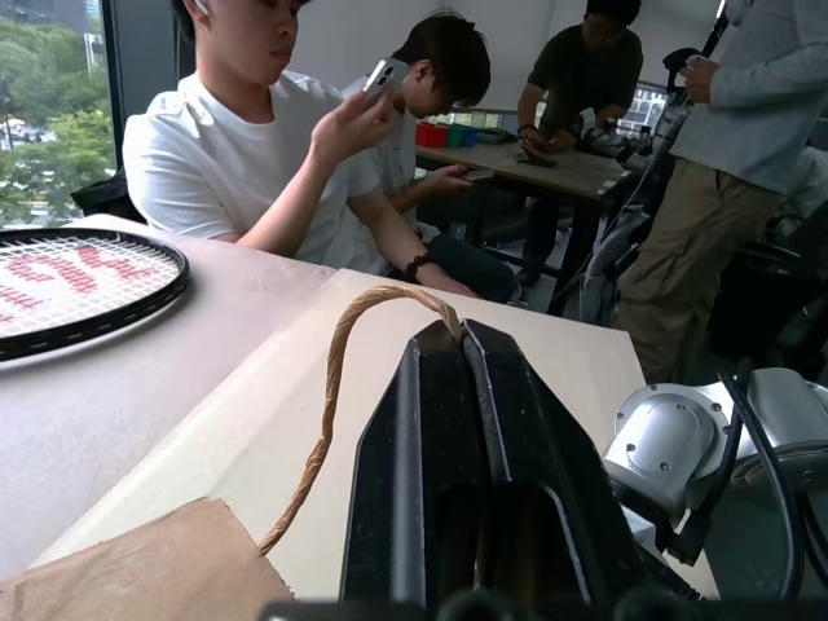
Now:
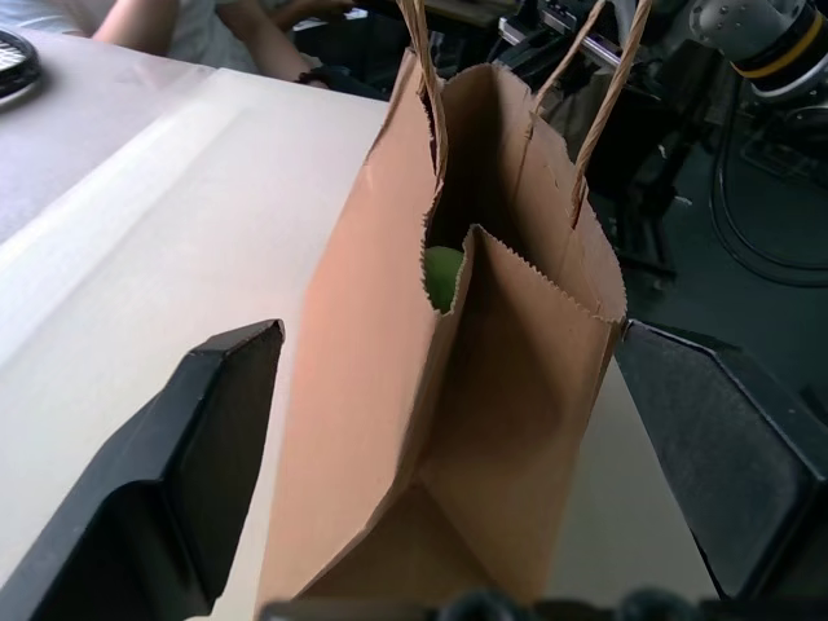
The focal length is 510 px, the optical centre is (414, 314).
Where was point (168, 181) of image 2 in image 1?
[269, 410]
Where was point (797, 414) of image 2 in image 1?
on the gripper
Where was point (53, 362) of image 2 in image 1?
out of view
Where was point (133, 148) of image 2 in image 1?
[246, 368]
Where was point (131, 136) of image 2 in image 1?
[247, 354]
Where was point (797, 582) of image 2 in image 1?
on the gripper
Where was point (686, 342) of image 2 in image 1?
on the gripper
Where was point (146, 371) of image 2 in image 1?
out of view
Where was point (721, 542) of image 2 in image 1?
on the gripper
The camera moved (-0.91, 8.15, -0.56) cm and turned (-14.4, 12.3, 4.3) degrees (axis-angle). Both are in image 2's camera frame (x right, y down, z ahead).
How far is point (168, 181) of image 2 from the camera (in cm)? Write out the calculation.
Same point in image 1: (269, 410)
Lens distortion: small
Without the rotation = (269, 410) rotated by (14.4, -12.3, -4.3) degrees = (148, 299)
Disparity in y = 299 - 181 = 118 px
Pixels from centre = 299 - 314 = -15 px
Depth = (focal length * move down - pixels from centre * move ahead) / disparity = (510 * 8.15 - (-15) * (-0.56)) / 118 = (4156.5 - 8.4) / 118 = 4148.1 / 118 = 35.2 cm
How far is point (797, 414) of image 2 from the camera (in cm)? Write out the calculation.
Same point in image 1: it moves with the camera, so can't triangulate
Depth by eye ~ 6.5 cm
